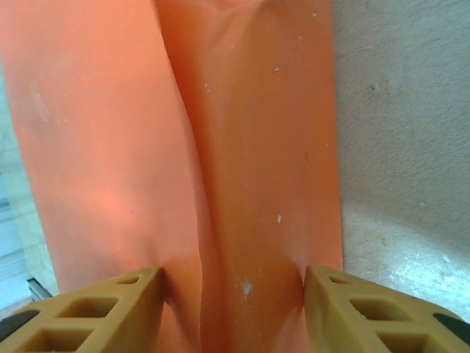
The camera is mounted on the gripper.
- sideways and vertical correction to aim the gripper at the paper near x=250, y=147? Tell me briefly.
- To face the paper near x=250, y=147 head-on, the hand should translate 0.1in right and 1.7in up.
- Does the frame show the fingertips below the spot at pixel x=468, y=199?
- Yes.
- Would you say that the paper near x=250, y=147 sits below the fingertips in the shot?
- No.
